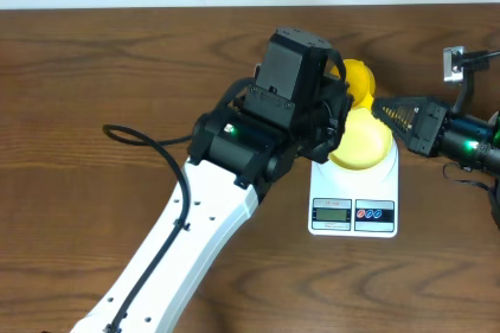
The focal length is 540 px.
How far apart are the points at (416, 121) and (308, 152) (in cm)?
13.8
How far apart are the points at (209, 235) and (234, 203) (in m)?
0.034
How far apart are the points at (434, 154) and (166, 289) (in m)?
0.364
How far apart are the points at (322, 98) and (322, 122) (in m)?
0.032
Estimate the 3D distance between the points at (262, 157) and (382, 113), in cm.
26.6
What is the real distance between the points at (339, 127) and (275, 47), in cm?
17.0
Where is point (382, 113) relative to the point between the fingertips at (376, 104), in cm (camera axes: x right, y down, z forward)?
0.7, 1.2, -0.9
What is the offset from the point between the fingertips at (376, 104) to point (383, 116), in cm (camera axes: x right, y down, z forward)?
0.8, 1.7, -1.0
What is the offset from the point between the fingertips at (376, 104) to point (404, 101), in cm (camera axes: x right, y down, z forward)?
3.2, 0.0, -2.7
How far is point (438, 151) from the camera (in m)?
0.649
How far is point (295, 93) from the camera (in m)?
0.512
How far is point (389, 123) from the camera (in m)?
0.680
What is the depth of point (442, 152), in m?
0.647
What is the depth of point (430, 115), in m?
0.643
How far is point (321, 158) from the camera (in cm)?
64.3
